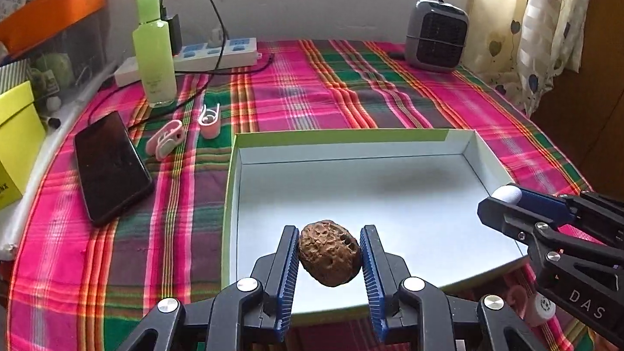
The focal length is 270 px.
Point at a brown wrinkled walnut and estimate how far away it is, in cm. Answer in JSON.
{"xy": [329, 252], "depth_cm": 9.9}
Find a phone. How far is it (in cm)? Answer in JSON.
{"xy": [109, 169], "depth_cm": 19.6}
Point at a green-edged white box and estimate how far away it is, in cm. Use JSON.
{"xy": [354, 148], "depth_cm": 24.3}
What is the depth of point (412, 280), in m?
0.07
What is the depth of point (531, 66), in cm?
47.9
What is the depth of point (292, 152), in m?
0.23
